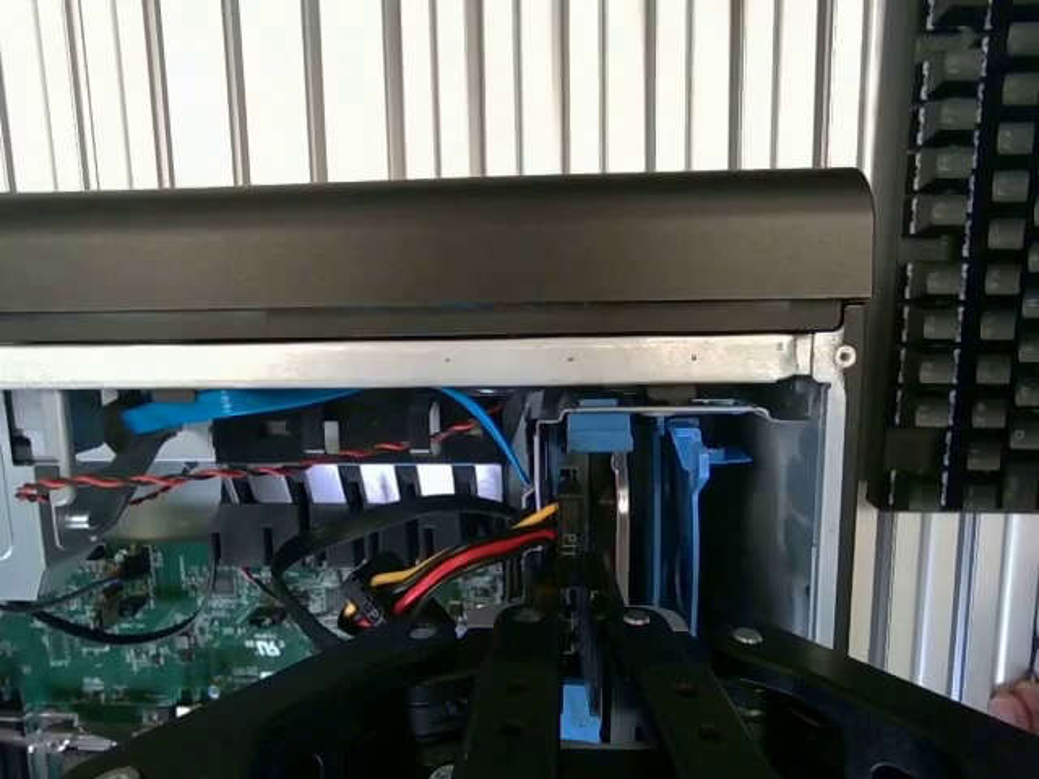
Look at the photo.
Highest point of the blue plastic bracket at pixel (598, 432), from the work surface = 0.167m.
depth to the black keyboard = 0.282m.
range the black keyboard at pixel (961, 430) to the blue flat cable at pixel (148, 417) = 0.318m.
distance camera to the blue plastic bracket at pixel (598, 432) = 0.162m.
